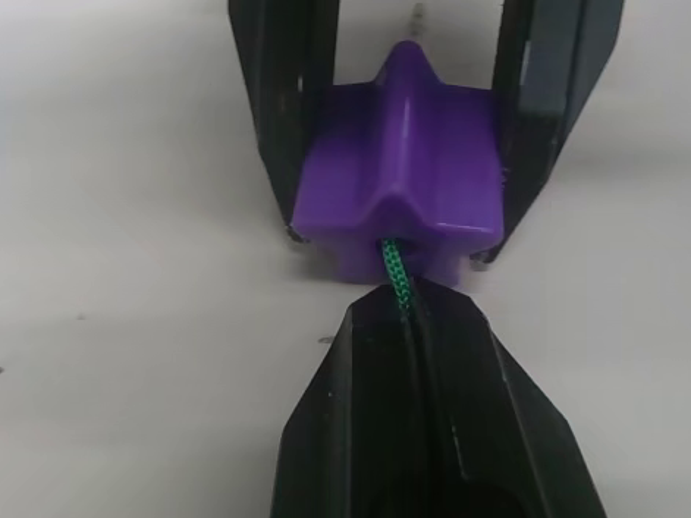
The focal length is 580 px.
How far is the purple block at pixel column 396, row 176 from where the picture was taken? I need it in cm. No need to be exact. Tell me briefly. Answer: 8 cm.
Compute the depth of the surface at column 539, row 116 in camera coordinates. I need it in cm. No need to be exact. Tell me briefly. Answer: I'd say 9 cm.
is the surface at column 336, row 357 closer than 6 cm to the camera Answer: No
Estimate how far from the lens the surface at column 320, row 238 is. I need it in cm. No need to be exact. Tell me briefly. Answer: Close to 9 cm.
